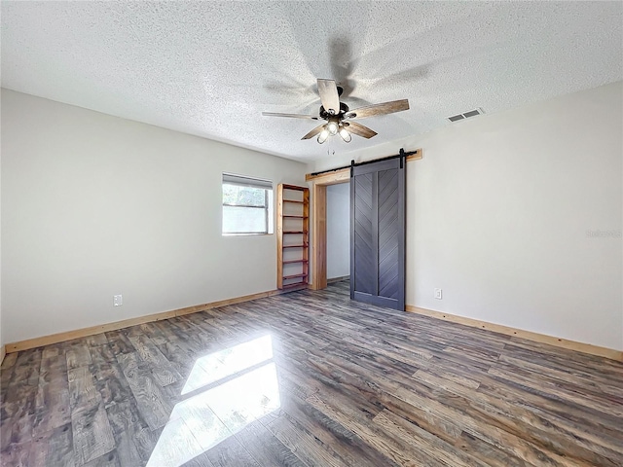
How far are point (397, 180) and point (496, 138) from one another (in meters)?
1.29

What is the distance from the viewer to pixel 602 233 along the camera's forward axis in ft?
8.14

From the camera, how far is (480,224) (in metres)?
3.21

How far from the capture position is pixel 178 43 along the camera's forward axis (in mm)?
1908

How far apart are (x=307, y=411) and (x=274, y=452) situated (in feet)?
1.20

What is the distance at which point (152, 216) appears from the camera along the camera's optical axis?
3467 millimetres

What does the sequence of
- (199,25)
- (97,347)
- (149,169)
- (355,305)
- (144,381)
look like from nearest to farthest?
(199,25) → (144,381) → (97,347) → (149,169) → (355,305)

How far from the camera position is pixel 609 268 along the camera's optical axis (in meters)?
2.45

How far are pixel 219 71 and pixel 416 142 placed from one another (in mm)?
2823

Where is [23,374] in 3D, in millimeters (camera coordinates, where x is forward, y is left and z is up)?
(2164, 2434, -1190)

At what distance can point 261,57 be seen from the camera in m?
2.06

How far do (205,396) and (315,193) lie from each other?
409 centimetres

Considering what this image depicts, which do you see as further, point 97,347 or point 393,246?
point 393,246

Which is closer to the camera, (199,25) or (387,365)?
(199,25)

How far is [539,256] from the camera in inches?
110

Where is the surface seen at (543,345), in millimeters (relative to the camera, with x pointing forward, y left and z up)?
(2699, -2451, -1187)

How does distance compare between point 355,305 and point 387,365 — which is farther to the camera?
point 355,305

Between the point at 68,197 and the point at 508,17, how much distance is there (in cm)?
432

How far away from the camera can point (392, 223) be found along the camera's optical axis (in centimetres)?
399

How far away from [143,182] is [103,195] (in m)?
0.47

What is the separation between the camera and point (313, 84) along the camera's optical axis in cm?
241

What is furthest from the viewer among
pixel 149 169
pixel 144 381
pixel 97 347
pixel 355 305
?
pixel 355 305

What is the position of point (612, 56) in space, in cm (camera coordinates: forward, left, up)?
(205, -241, 142)
